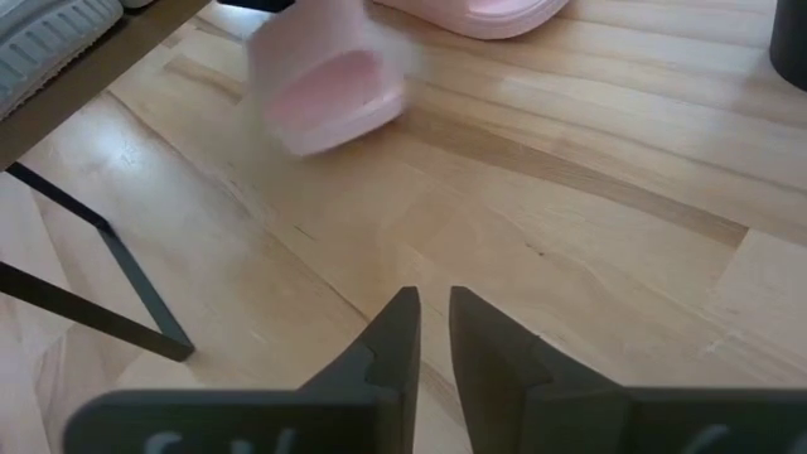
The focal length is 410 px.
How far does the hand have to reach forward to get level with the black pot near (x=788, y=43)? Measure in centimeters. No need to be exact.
about 13 cm
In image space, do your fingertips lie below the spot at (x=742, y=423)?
no
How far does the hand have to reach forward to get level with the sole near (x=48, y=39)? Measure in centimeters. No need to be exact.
about 3 cm
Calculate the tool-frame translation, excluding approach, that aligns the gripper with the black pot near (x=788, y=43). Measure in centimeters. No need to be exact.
right 18 cm, up 7 cm
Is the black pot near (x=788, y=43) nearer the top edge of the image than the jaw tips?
yes
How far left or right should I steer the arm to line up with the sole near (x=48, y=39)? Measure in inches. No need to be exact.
left 4 in
